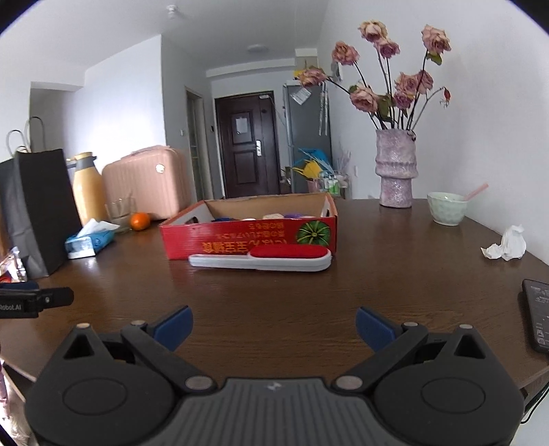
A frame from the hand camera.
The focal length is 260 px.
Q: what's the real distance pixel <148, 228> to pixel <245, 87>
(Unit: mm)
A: 4671 mm
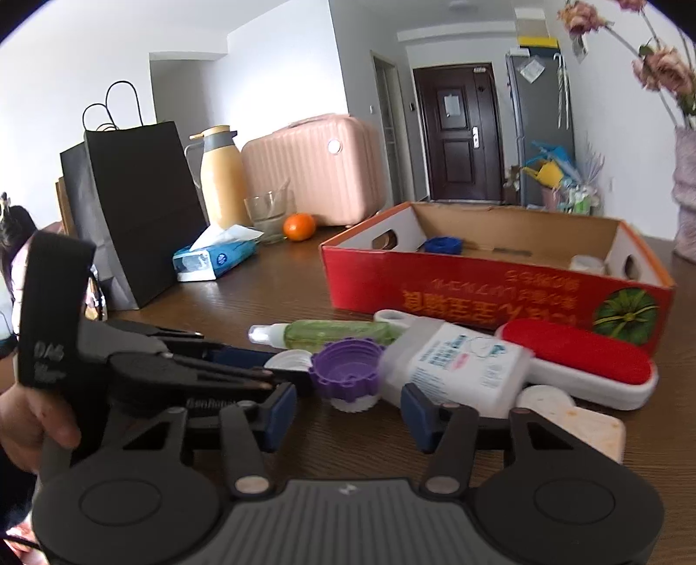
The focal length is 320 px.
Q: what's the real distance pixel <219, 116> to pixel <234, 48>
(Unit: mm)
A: 861 mm
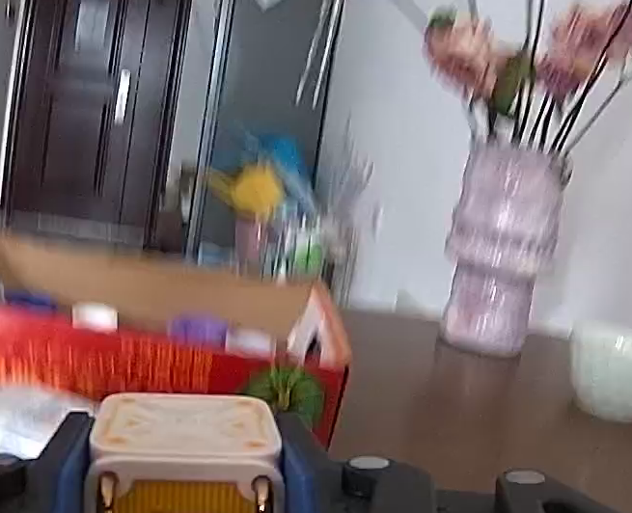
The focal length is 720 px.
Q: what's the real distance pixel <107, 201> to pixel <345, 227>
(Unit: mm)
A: 2824 mm
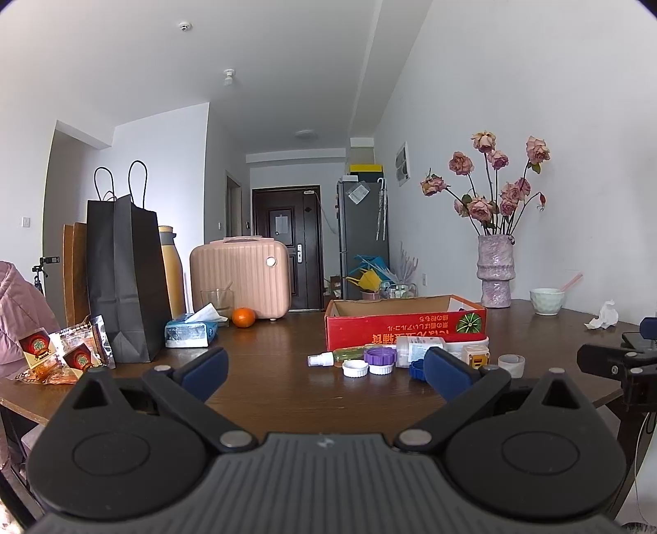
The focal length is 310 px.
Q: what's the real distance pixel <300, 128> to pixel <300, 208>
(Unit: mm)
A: 1562 mm
